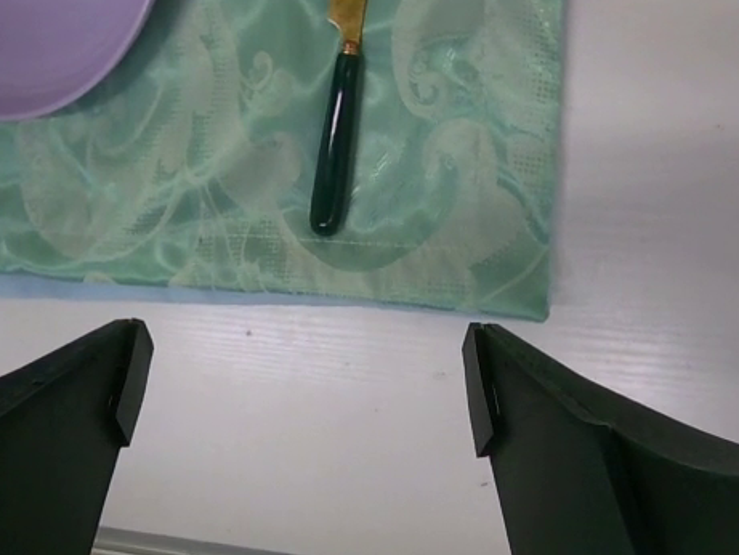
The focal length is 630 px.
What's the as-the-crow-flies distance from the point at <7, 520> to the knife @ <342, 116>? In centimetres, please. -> 21.4 cm
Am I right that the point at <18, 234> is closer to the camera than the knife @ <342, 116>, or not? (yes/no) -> no
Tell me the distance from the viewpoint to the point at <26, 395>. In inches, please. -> 3.7 in
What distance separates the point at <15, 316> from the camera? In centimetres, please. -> 35.0 cm
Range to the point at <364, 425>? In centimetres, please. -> 32.7 cm
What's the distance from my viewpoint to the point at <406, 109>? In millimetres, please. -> 268 mm
